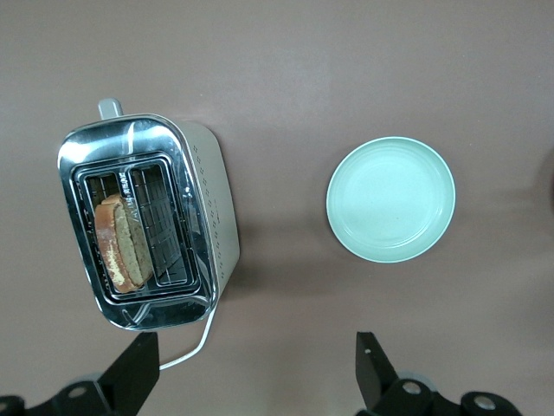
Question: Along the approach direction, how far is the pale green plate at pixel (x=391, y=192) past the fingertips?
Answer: Around 37.6 cm.

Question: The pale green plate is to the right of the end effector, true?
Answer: Yes.

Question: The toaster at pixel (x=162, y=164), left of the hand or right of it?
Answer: Left.

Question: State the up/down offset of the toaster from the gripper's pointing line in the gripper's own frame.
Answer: Up by 9.6 cm.

